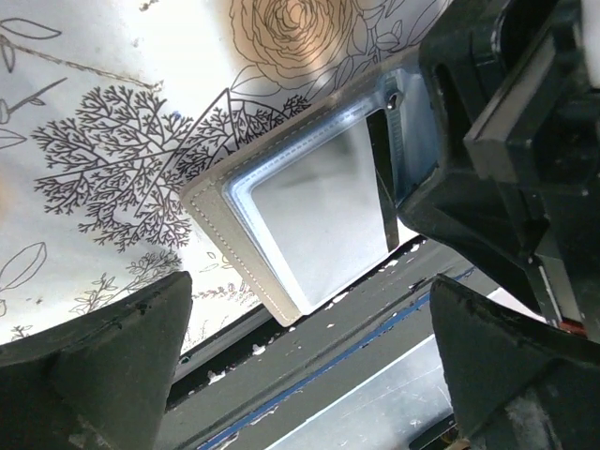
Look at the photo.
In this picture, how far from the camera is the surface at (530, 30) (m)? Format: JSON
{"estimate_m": 0.067}
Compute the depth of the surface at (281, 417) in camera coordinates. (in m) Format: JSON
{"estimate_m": 0.274}
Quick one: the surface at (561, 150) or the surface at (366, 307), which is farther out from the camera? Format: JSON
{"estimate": "surface at (366, 307)"}
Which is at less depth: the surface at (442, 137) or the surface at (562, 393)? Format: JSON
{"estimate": "surface at (562, 393)"}
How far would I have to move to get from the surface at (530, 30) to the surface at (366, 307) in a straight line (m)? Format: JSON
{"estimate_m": 0.189}
